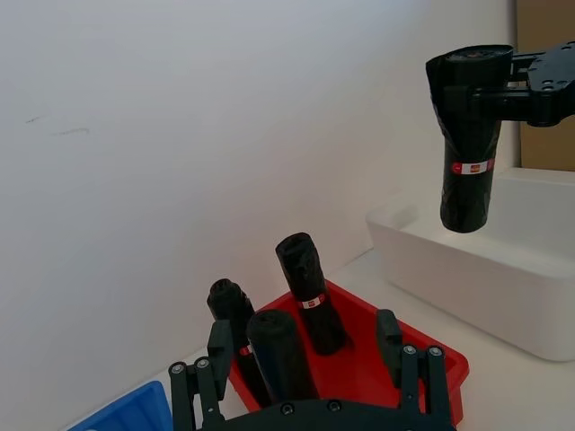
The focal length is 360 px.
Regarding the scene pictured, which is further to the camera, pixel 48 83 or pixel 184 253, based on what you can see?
pixel 184 253

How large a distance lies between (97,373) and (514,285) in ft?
1.69

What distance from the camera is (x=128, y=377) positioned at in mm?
490

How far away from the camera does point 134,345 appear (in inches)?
19.19

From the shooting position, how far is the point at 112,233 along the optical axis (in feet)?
1.48

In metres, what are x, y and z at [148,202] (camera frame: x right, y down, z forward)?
(-0.185, -0.011, 0.466)

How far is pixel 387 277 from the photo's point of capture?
554mm

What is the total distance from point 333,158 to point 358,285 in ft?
0.70

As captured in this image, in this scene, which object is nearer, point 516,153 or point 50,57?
point 50,57

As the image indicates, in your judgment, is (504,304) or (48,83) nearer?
(504,304)

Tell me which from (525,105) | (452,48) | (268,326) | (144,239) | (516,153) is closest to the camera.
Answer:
(525,105)

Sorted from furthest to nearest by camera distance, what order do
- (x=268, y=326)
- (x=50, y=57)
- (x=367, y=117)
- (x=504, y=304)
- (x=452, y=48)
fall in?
1. (x=452, y=48)
2. (x=367, y=117)
3. (x=50, y=57)
4. (x=504, y=304)
5. (x=268, y=326)

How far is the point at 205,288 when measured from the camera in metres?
0.52

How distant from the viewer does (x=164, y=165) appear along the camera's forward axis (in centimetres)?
46.8

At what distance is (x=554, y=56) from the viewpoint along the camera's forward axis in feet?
0.85

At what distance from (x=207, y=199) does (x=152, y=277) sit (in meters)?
0.13

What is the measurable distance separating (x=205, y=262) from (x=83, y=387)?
0.737 feet

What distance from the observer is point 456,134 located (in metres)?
0.28

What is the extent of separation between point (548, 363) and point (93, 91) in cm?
58.2

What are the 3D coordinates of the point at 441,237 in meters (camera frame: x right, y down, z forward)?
(0.266, 0.047, 0.616)

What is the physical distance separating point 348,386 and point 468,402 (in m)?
0.12

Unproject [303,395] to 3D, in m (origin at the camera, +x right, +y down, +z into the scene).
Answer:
(0.012, 0.153, 0.292)

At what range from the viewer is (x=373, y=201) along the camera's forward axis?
0.65 m
